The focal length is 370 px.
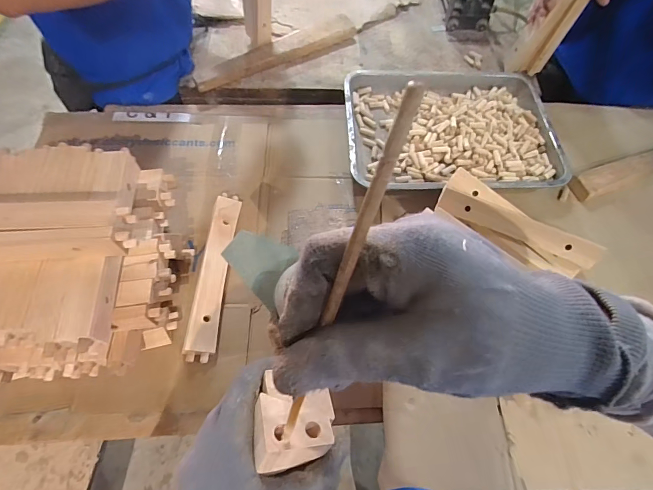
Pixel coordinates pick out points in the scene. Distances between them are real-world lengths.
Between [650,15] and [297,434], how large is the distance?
0.987m

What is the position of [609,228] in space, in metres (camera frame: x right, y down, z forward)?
(0.525, -0.031, 0.654)

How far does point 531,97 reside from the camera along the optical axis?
2.399 feet

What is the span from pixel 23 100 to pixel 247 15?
1.613 m

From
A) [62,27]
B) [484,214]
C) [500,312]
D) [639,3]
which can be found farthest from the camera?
[639,3]

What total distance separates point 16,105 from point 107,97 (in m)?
1.468

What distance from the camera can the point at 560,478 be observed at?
0.457 m

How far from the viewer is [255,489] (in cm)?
20.6

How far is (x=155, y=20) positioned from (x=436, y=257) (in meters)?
0.754

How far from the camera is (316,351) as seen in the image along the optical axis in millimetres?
139

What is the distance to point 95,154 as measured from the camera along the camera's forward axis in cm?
50.9

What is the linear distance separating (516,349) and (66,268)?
47.2 centimetres

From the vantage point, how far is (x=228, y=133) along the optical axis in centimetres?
71.9

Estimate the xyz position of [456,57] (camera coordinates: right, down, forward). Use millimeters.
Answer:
(298, -427, 822)

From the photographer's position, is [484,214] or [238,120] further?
[238,120]

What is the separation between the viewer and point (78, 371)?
467 millimetres

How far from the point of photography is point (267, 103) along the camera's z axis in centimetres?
79.4

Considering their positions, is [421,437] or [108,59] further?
[108,59]

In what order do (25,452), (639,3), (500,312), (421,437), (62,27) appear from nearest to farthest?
(500,312) < (421,437) < (62,27) < (639,3) < (25,452)

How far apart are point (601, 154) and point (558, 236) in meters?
0.286

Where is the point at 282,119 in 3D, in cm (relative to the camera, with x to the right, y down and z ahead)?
(-8.5, -24.9, 73.4)

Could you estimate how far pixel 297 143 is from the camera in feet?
2.306

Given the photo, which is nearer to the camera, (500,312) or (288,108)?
(500,312)
